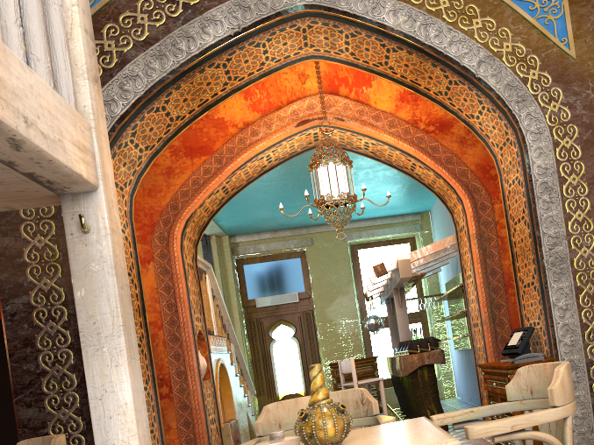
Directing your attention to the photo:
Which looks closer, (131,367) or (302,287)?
(131,367)

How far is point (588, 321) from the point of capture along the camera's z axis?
6382 mm

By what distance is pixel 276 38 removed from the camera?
24.2 feet

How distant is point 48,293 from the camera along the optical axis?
6.69 m

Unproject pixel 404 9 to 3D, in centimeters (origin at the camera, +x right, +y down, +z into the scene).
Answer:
(91, -187, 686)

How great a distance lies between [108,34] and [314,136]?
402 centimetres

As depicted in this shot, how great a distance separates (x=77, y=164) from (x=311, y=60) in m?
4.21

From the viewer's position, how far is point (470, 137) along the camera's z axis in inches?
394

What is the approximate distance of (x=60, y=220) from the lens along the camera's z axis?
6.79m

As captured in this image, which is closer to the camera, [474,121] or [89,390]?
[89,390]

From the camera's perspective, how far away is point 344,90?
10.0 meters

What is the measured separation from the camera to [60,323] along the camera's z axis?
261 inches

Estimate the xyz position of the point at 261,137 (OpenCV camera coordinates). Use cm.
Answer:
(-41, -105, 1009)

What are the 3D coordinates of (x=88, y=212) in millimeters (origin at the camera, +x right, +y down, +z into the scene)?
(-1076, -32, 4590)

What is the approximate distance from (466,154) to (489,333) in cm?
242

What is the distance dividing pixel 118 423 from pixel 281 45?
4252mm

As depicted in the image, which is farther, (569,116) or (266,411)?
(569,116)

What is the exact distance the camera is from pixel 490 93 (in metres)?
6.80

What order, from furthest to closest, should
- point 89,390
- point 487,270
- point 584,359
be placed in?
point 487,270 → point 584,359 → point 89,390

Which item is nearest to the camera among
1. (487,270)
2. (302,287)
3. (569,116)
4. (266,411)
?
(266,411)

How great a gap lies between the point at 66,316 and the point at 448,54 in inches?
149

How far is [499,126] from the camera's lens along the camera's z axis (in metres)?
7.15

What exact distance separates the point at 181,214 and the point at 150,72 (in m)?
3.28
